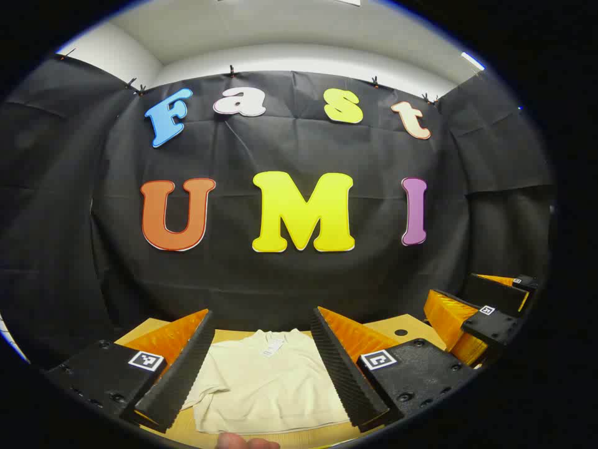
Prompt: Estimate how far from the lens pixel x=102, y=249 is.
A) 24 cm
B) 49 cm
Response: B) 49 cm

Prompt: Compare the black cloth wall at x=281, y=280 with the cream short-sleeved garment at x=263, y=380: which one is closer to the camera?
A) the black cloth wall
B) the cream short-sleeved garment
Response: B) the cream short-sleeved garment

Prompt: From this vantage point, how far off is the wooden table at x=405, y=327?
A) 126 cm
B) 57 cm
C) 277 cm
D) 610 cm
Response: B) 57 cm

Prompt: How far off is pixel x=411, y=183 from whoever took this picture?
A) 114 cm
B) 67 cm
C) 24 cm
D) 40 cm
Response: B) 67 cm

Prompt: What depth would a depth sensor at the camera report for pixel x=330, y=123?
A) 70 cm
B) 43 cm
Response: A) 70 cm

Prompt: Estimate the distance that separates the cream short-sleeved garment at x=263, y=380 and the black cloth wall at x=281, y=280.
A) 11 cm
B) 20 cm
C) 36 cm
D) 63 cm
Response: C) 36 cm

